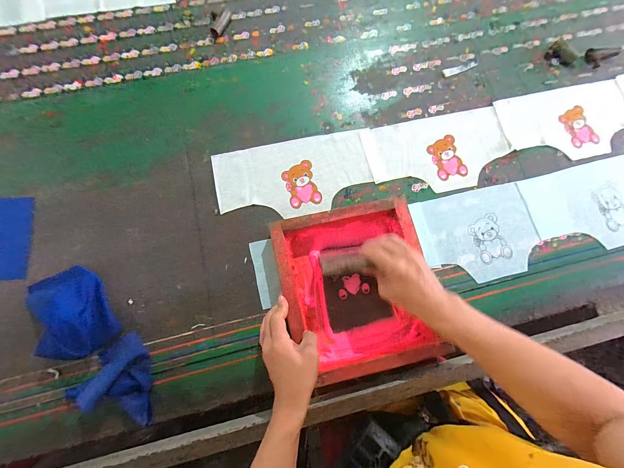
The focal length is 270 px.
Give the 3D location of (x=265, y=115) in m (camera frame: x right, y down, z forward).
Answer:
(-0.094, -0.237, 0.531)

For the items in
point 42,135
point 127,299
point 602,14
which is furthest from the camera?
point 602,14

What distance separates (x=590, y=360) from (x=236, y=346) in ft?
5.71

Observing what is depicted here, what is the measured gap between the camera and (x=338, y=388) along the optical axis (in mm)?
441

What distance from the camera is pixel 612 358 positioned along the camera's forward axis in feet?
4.16

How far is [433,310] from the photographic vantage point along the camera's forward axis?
357 mm

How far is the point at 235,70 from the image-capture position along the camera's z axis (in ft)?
1.78

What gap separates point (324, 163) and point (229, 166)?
0.591 ft

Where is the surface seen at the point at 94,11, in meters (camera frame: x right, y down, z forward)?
(-0.451, -0.461, 0.552)

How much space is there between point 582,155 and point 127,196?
870mm

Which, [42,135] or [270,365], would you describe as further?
[42,135]

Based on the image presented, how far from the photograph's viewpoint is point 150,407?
404mm

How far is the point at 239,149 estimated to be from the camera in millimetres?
515

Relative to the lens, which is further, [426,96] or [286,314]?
[426,96]

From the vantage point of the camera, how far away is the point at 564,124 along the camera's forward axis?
0.53m

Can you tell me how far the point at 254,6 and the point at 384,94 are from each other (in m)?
0.34

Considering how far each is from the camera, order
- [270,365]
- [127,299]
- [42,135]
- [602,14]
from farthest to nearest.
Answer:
[602,14], [42,135], [127,299], [270,365]

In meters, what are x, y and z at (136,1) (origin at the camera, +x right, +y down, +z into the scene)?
(-0.366, -0.486, 0.556)

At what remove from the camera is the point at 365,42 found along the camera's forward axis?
22.04 inches

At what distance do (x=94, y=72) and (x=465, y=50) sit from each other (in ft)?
2.50

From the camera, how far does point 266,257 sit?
483 millimetres

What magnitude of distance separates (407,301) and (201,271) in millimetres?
346
